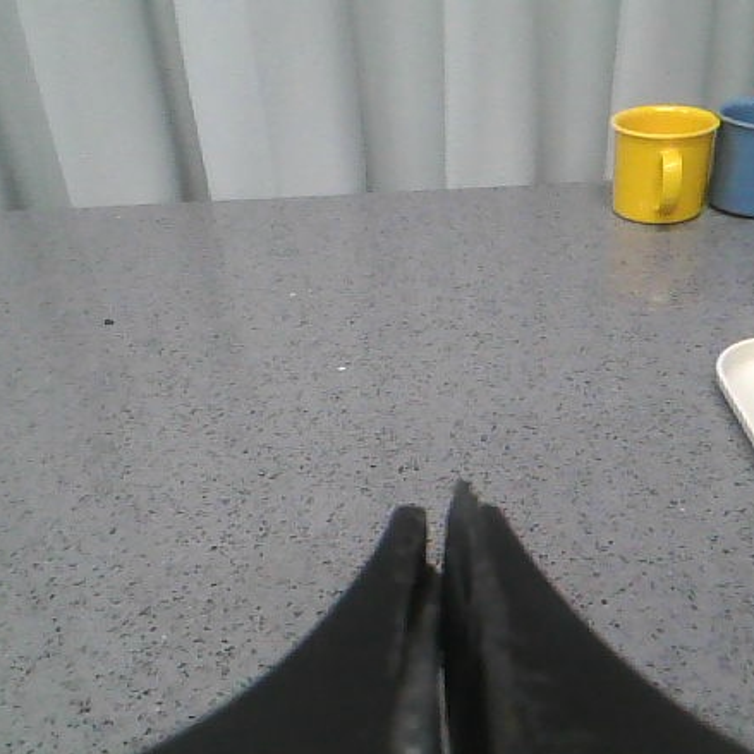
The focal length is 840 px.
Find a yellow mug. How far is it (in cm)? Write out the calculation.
Pixel: (662, 141)
Edges: (615, 164), (710, 164)
Span in the image = 710 - 615 = 95 px
Actual span ≈ 6.6 cm
Depth = focal length × actual span / span in the image = 840 × 6.6 / 95 = 58.4 cm
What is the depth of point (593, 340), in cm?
48.6
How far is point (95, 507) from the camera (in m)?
0.378
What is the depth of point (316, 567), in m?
0.340
